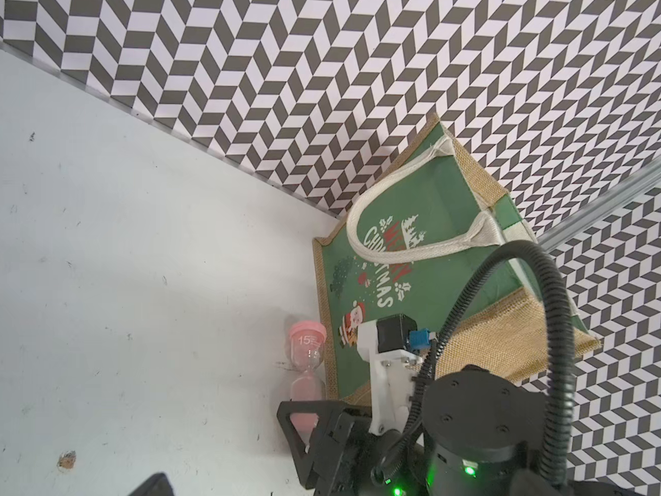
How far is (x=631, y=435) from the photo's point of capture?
0.640 metres

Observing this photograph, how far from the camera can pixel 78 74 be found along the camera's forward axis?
410 millimetres

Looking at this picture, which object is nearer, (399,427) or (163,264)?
(399,427)

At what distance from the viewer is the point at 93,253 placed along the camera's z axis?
12.10 inches

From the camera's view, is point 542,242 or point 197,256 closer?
point 197,256

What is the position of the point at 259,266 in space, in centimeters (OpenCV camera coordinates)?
(-9.0, 2.3, 43.2)

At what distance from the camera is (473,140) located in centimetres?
58.7

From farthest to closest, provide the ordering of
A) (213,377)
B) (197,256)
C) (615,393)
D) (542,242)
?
1. (542,242)
2. (615,393)
3. (197,256)
4. (213,377)

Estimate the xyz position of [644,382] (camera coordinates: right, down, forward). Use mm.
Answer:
(585, 237, 649)

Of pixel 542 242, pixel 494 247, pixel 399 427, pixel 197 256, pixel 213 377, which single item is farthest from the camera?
pixel 542 242

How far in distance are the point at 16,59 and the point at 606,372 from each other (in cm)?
104.6

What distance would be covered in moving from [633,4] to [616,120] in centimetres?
19.0

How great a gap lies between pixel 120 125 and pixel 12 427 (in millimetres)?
317

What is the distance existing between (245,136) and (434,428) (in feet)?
1.452

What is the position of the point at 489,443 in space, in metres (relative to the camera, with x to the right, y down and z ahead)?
(0.074, 0.085, 0.156)

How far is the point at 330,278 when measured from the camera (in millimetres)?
478

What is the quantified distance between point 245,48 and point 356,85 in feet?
0.496

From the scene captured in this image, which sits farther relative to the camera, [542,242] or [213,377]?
[542,242]

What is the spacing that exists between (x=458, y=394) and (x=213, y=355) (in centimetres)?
23.5

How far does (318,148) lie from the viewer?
21.18 inches

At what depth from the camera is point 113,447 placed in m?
0.236

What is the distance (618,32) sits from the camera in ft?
1.653

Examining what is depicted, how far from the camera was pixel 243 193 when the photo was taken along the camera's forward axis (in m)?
0.471
